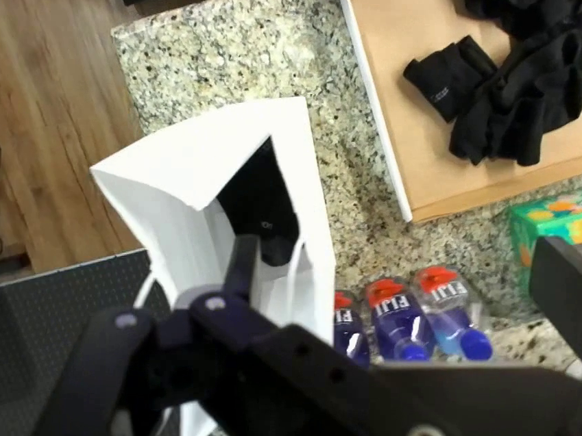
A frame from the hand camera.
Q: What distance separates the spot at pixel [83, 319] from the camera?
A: 165.0 centimeters
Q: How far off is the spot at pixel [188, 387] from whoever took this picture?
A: 11.7 centimeters
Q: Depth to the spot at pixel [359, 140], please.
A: 64.6 centimeters
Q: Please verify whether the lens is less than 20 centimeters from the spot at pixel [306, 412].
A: yes
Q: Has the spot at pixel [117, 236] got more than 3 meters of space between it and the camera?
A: no
